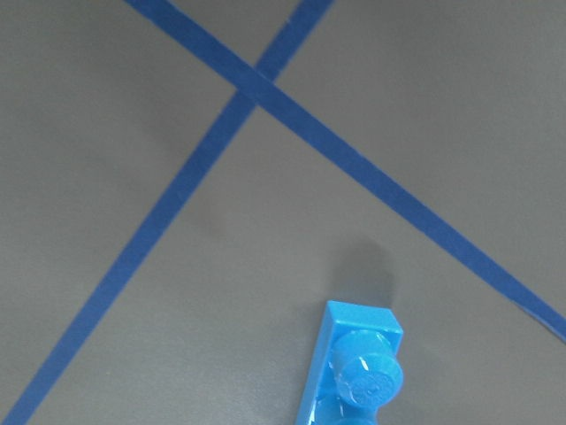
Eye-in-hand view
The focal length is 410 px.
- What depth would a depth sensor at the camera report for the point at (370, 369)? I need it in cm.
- 16.1 centimeters
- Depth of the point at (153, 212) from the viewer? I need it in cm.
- 17.6 centimeters
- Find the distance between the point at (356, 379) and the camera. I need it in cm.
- 16.1 centimeters
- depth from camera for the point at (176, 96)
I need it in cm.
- 16.2 centimeters
